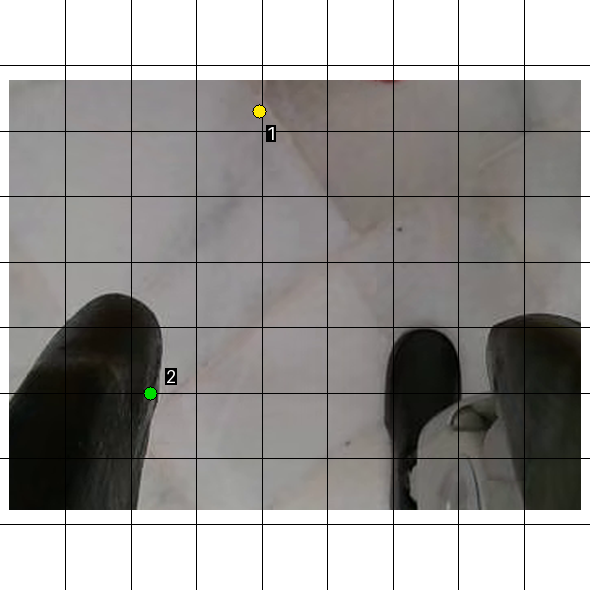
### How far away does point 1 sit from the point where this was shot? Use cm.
Point 1 sits about 63.9 cm away.

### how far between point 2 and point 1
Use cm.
My estimate is 57.5 cm.

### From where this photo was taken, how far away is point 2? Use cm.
Around 9.8 cm.

